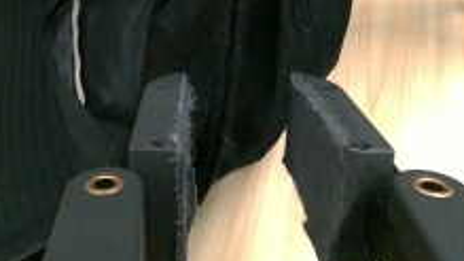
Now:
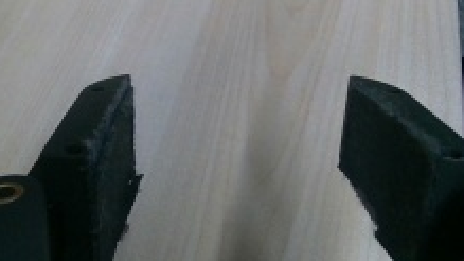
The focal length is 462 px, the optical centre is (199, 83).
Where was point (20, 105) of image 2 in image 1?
out of view
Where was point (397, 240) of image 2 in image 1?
on the gripper
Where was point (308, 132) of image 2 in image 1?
out of view
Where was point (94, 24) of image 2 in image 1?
out of view
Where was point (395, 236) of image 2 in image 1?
on the gripper
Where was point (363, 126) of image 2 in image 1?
on the gripper
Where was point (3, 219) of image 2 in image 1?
on the gripper
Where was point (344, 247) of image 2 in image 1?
out of view
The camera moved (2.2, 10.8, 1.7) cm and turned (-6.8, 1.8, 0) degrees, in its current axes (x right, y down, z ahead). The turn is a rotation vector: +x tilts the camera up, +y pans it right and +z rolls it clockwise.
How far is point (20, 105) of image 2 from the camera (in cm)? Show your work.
Same point in image 1: out of view, so can't triangulate
Depth ≈ 17.9 cm
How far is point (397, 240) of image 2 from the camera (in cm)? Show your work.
Same point in image 1: it moves with the camera, so can't triangulate
Depth ≈ 8.1 cm
